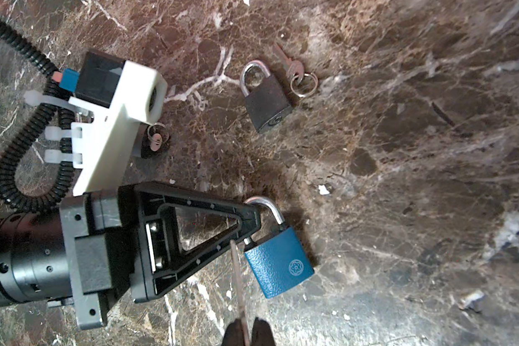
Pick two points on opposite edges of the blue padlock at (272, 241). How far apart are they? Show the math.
True size ≈ 3.7 cm
Endpoints: (246, 255), (294, 231)
Apparent size = √((294 − 246)² + (255 − 231)²) = 54 px
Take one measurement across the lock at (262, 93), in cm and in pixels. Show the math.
True size ≈ 3.0 cm
Endpoints: (244, 103), (280, 84)
Apparent size = √((280 − 244)² + (103 − 84)²) = 41 px
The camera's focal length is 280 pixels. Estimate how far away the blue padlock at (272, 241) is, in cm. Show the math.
Depth = focal length × true size ÷ apparent size = 280 × 3.7 ÷ 54 = 19.2 cm
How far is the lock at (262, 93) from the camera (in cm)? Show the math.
Depth = focal length × true size ÷ apparent size = 280 × 3.0 ÷ 41 = 20.5 cm
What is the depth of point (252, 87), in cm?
22.7
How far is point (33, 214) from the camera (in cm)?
17.3
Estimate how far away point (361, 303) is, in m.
0.18
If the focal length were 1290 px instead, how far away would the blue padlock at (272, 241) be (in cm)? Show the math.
Depth = focal length × true size ÷ apparent size = 1290 × 3.7 ÷ 54 = 88.4 cm
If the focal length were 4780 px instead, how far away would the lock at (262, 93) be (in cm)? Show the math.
Depth = focal length × true size ÷ apparent size = 4780 × 3.0 ÷ 41 = 349.8 cm
